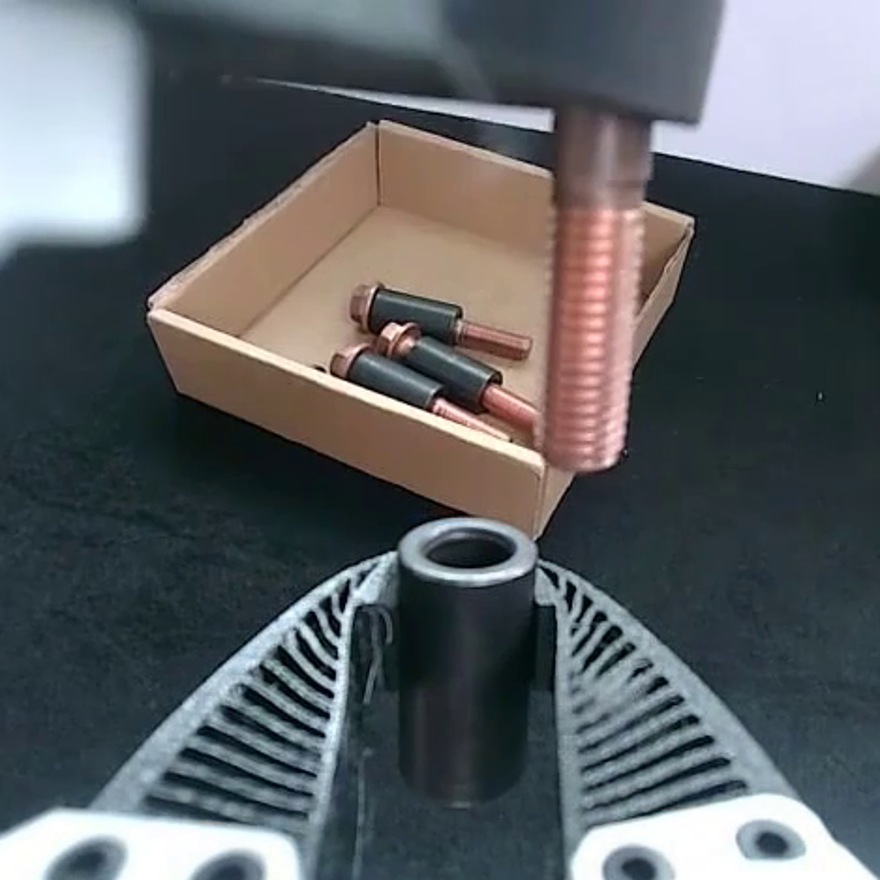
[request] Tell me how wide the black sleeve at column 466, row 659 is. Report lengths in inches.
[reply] ~0.8 inches.
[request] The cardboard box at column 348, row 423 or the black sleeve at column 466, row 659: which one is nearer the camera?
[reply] The black sleeve.
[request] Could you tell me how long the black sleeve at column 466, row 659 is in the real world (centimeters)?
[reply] ~4.1 centimeters.
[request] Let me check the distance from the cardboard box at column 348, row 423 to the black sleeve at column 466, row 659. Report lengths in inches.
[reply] ~7.2 inches.
